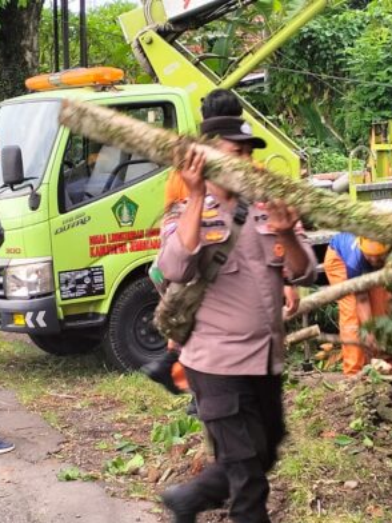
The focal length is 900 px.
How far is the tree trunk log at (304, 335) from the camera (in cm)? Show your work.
Edge pixels: (284, 341), (319, 329)
True span ≈ 26.5 cm
Apparent span = √((319 - 284)² + (341 - 329)²) = 37 px
Depth = focal length · true span / apparent span = 900 · 26.5 / 37 = 644.6 cm
